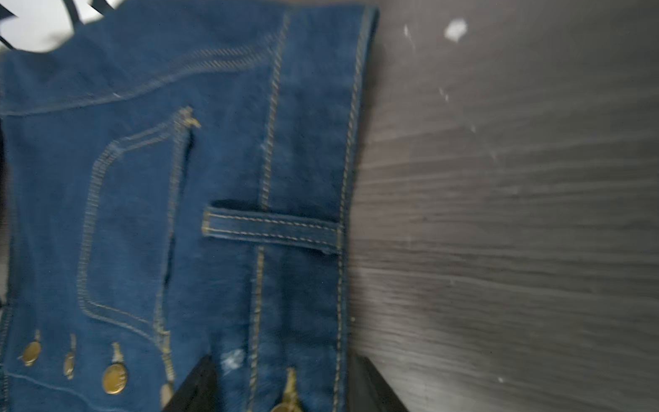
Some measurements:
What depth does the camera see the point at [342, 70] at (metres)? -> Approximately 0.125 metres
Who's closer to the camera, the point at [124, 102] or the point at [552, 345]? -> The point at [552, 345]
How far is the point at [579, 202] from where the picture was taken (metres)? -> Approximately 0.107 metres
